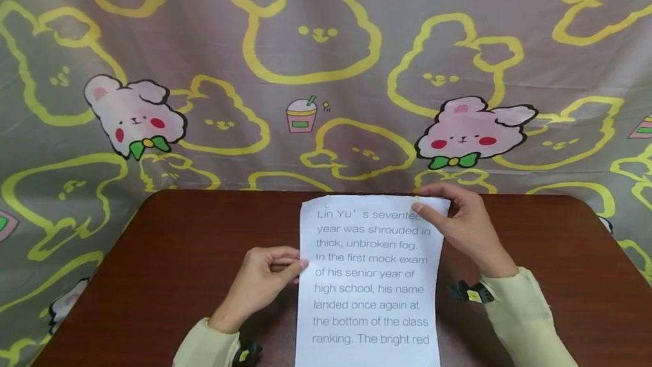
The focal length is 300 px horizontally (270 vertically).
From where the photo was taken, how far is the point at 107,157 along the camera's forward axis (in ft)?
1.74

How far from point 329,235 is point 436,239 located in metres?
0.16

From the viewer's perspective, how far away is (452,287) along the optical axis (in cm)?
42.6

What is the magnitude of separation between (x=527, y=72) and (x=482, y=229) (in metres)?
0.28

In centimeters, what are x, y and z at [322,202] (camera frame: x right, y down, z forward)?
(-0.5, 3.0, 42.9)

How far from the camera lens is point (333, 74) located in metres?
0.47

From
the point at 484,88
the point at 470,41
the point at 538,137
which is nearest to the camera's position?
the point at 470,41

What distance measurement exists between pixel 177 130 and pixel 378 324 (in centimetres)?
51.8

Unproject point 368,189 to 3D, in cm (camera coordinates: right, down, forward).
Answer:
(9.8, 1.4, 70.5)

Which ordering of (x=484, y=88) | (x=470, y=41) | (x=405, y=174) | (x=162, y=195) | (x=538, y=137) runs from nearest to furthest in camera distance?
(x=470, y=41), (x=484, y=88), (x=538, y=137), (x=405, y=174), (x=162, y=195)

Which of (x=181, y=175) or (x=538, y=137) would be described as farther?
(x=181, y=175)

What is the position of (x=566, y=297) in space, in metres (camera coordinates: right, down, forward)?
(0.372, 0.195, 0.465)

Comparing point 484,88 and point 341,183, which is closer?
point 484,88

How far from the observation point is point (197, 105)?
544 millimetres

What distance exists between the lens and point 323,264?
1.542ft

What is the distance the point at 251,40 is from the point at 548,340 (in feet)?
1.86

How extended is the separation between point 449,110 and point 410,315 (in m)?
0.38

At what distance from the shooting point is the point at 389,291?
0.47 meters

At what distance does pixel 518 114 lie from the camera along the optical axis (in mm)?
498

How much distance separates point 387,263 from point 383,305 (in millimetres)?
72

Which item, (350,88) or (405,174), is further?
(405,174)

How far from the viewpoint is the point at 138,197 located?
2.308ft

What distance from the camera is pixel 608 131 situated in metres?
0.52
